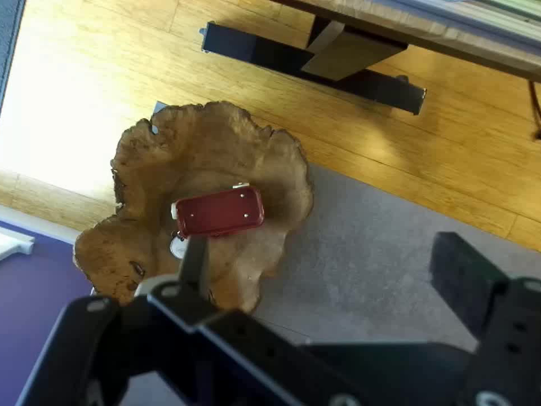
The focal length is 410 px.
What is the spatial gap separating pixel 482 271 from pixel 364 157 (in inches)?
50.03

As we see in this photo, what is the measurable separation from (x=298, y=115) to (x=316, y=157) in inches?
5.84

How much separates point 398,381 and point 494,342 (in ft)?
0.073

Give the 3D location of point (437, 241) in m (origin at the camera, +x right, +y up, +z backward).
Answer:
(0.061, -0.014, -0.157)

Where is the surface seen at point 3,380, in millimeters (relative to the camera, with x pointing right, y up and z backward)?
(-393, -262, -581)

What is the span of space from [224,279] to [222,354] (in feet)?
1.432

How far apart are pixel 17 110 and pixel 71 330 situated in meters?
1.458

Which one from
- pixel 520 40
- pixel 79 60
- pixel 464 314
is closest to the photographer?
pixel 464 314

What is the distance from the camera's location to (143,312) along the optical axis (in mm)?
112

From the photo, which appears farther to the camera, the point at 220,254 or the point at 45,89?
the point at 45,89

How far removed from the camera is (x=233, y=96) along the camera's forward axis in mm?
1312

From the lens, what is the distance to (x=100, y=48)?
1.269m

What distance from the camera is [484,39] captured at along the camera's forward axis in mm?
494

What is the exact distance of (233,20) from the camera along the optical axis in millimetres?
1272

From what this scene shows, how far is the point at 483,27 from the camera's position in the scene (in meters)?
0.483

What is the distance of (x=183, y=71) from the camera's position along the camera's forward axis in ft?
4.238

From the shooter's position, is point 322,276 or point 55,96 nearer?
point 322,276

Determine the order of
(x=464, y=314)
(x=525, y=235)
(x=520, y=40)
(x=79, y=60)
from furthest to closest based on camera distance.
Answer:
(x=525, y=235), (x=79, y=60), (x=520, y=40), (x=464, y=314)

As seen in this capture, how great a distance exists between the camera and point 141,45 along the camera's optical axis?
1273 millimetres

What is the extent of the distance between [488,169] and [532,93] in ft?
0.857

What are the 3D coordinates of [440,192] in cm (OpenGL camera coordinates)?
(55.7, 3.4, -140.4)

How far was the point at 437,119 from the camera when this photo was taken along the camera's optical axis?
53.43 inches

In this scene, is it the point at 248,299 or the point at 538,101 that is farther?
the point at 538,101
